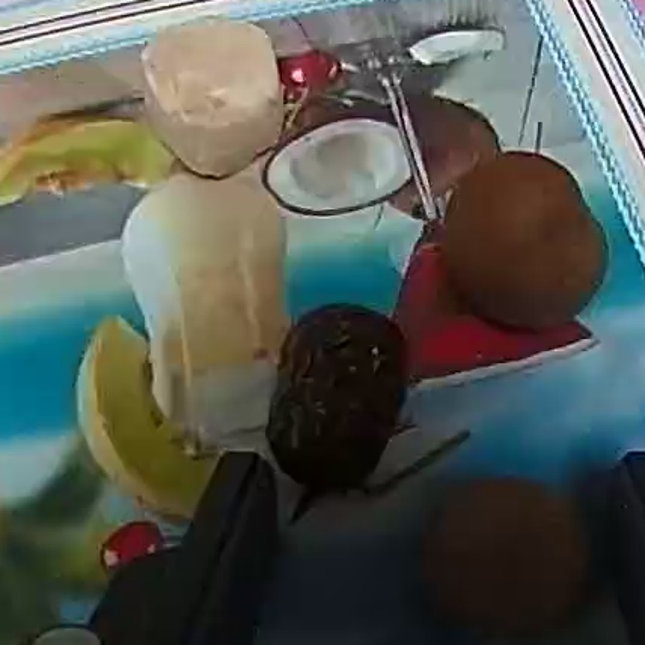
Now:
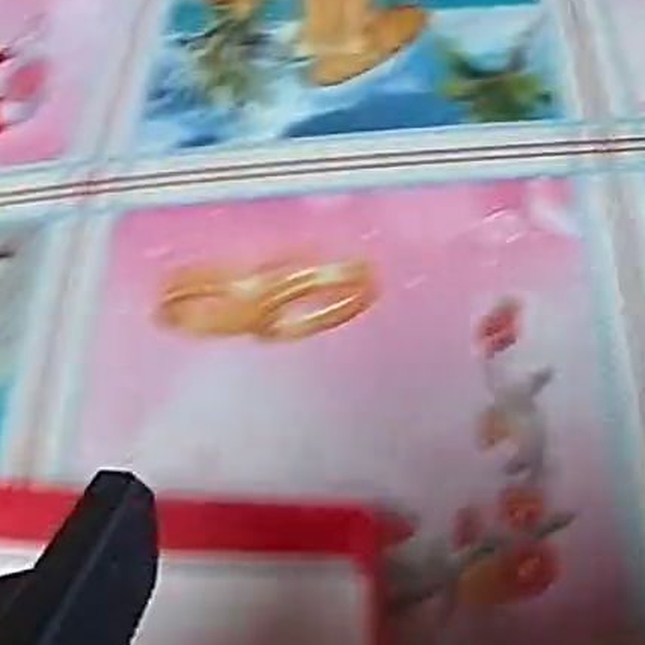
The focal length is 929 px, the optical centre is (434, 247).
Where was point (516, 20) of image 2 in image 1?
out of view
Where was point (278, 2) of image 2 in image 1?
out of view
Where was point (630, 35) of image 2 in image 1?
out of view
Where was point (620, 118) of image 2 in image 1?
out of view
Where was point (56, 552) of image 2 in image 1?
on the gripper
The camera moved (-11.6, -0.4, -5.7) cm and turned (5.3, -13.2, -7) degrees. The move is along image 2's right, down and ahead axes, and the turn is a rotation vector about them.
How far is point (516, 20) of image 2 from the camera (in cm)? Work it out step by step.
Match in image 1: out of view, so can't triangulate
Estimated depth ≈ 28.4 cm
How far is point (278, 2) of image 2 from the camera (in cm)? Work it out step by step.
Match in image 1: out of view, so can't triangulate
Estimated depth ≈ 29.9 cm
